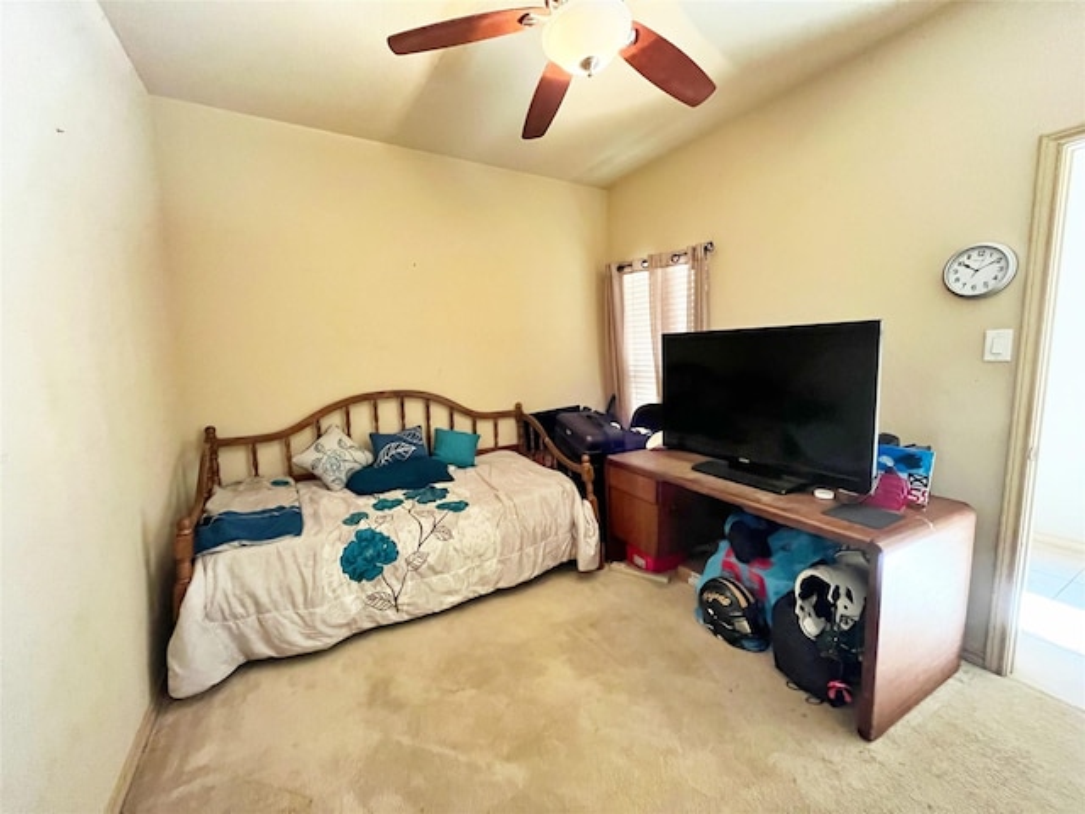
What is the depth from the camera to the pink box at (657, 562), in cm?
253.1
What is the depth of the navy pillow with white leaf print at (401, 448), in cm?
279.4
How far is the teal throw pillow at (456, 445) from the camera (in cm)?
295.3
